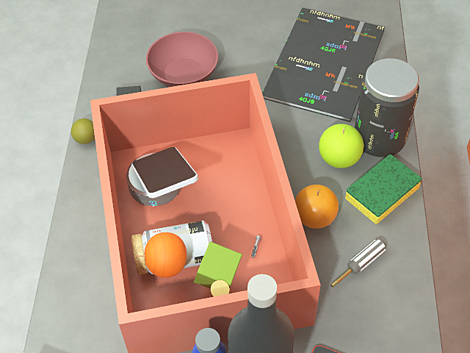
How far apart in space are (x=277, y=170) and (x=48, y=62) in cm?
133.6

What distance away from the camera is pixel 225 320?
3.322 ft

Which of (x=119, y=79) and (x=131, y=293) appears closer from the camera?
(x=131, y=293)

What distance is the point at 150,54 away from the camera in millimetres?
1351

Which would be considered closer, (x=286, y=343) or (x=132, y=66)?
(x=286, y=343)

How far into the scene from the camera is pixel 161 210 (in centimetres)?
119.8

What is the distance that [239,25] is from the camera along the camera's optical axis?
4.730ft

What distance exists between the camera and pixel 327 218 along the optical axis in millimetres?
1138

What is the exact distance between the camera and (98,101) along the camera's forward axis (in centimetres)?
117.7

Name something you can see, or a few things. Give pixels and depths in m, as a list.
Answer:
- ball (83, 131): 1.249 m
- sponge (382, 188): 1.187 m

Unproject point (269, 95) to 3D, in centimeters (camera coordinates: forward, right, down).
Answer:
(132.5, 5.9, -13.8)

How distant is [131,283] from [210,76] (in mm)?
425

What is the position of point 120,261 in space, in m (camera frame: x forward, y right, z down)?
(1.018, -0.151, 0.112)

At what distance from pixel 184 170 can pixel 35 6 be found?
1.477m

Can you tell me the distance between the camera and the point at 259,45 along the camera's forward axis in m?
1.409

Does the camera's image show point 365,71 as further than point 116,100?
Yes

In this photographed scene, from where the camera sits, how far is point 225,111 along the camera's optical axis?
1.246m

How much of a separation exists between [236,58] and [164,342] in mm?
574
